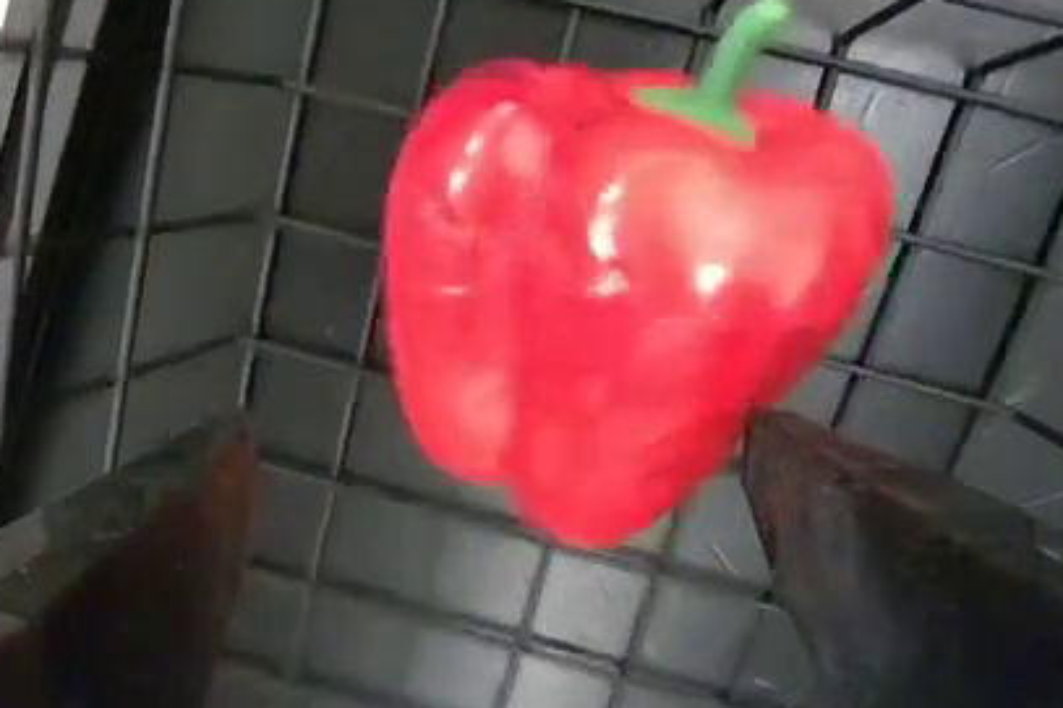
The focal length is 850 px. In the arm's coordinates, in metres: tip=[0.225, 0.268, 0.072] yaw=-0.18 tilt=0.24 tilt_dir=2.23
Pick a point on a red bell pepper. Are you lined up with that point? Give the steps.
Red bell pepper: at (630, 262)
Where the gripper would land: (512, 418)
Gap right in the image ~ 0.014 m
Gap up in the image ~ 0.024 m
Image right, in the arm's axes = (cos(yaw), sin(yaw)) = (cos(-0.18), sin(-0.18)) = (0.984, -0.179)
Image up, in the arm's axes = (-sin(yaw), cos(yaw)) = (0.179, 0.984)
Move = gap right * image right + gap up * image up = 0.014 * (0.984, -0.179) + 0.024 * (0.179, 0.984) = (0.018, 0.021) m
Goal = tip + move = (0.225, 0.268) + (0.018, 0.021) = (0.243, 0.289) m
Length of the move = sqrt(0.018**2 + 0.021**2) = 0.028 m
Lined up (within 0.02 m)? 0.028 >= 0.02, so no
